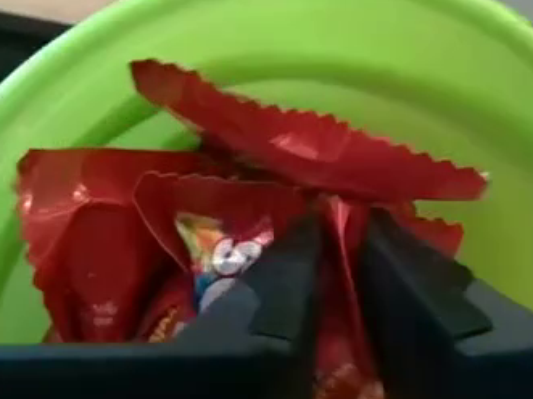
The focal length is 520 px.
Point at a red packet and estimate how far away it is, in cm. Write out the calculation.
Position in the image: (306, 145)
Endpoints: (290, 179), (311, 114)
Apparent size = √((311 − 290)² + (179 − 114)²) = 68 px
Real size ≈ 1.3 cm
Distance = focal length × real size ÷ apparent size = 520 × 1.3 ÷ 68 = 9.9 cm
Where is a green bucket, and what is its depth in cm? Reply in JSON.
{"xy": [353, 37], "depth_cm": 11.3}
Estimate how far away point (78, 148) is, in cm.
9.3
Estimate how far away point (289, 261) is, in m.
0.08
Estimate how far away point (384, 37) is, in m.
0.11
